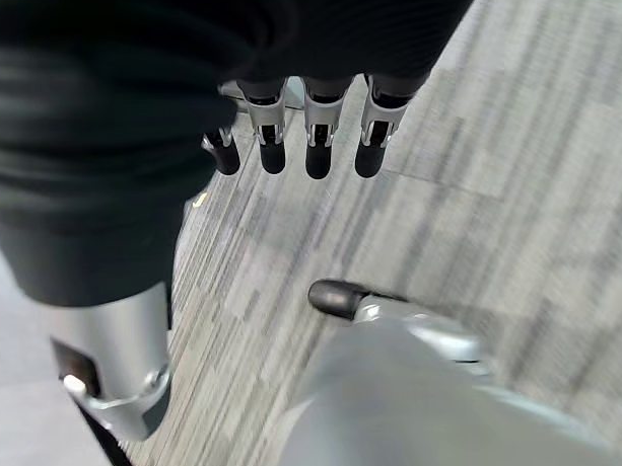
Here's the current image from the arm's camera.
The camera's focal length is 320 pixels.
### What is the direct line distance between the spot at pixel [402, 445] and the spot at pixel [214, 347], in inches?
Best guess: 30.1 in.

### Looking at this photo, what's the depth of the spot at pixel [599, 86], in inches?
Depth: 20.5 in.

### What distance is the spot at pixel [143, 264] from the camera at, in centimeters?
6.8 cm or so.

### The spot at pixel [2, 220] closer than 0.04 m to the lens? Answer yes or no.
No

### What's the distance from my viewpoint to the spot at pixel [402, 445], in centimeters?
16.5 cm, roughly.

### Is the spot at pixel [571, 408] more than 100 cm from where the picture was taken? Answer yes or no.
No

